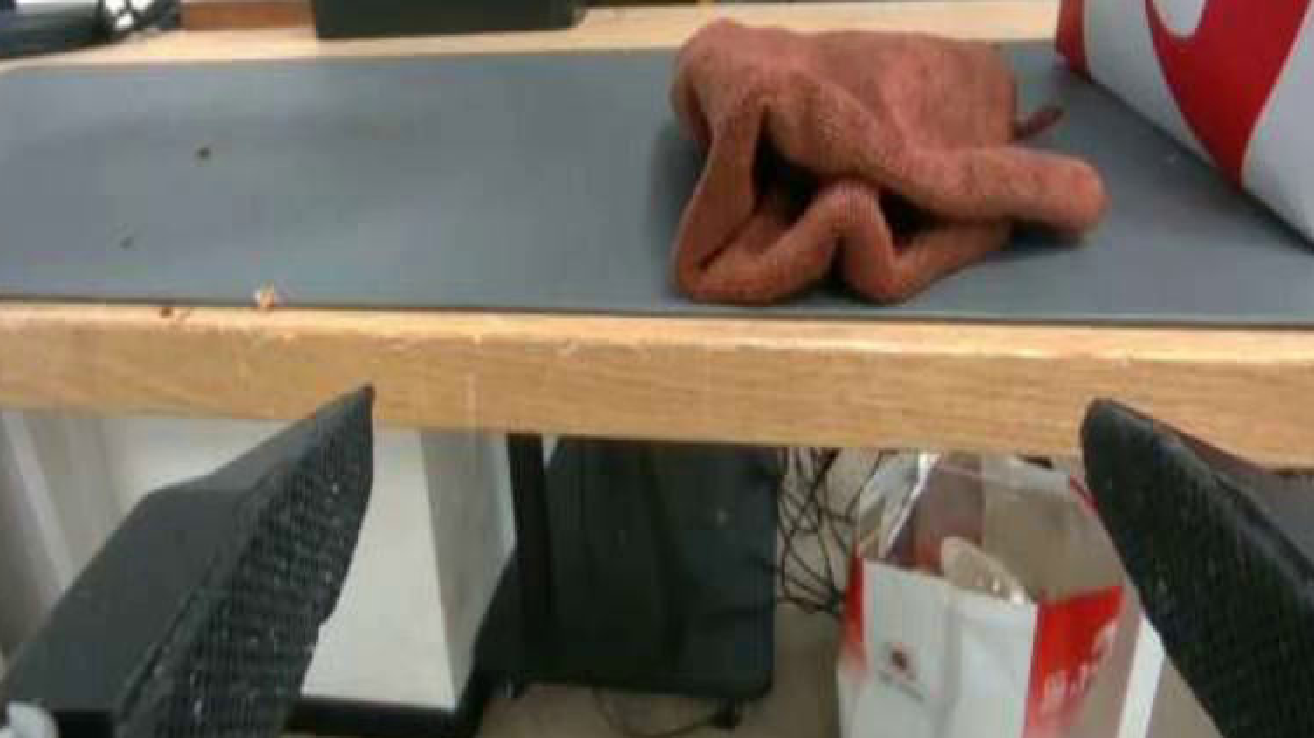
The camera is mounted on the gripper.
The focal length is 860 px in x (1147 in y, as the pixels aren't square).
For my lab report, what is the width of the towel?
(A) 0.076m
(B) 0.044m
(A)

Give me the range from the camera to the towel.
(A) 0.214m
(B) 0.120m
(A)

